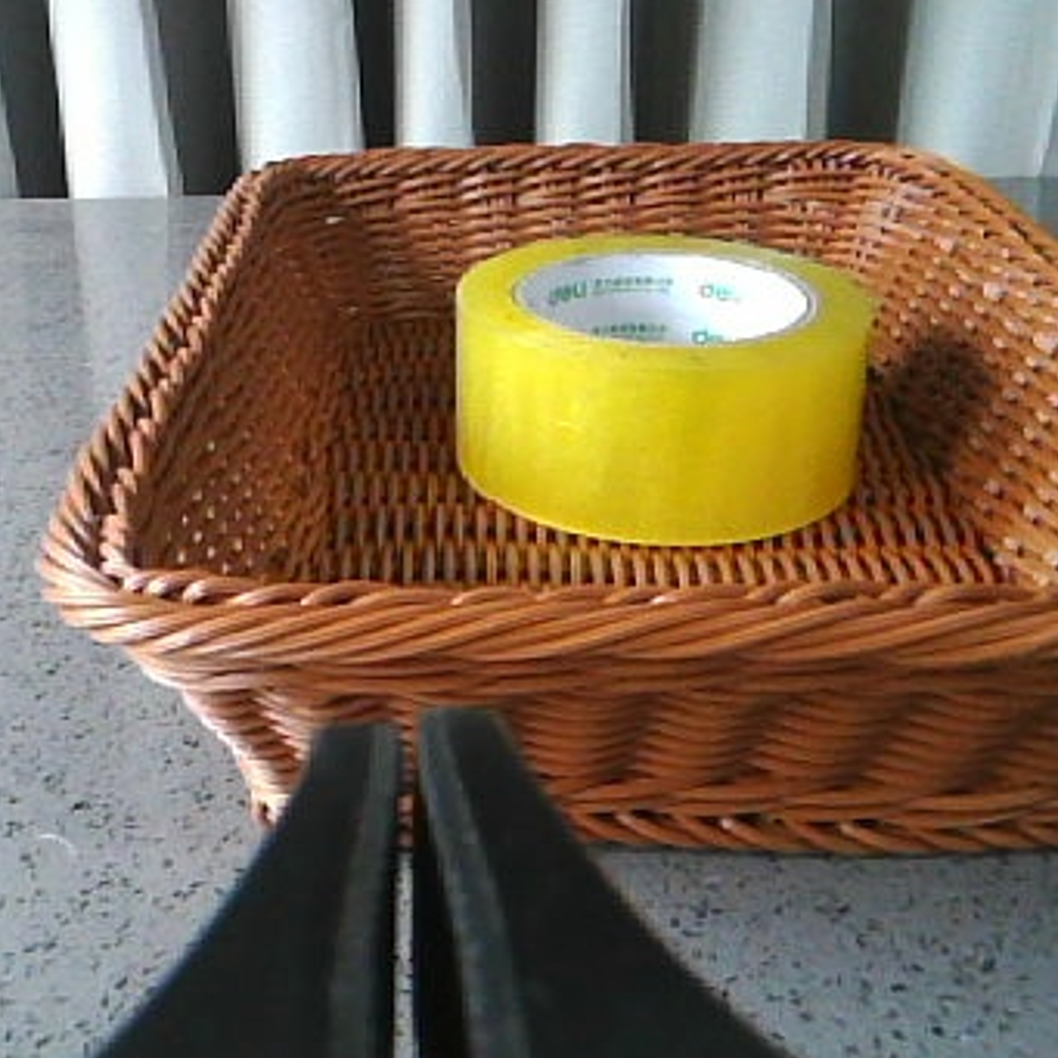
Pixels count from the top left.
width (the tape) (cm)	10.6
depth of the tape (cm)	36.9
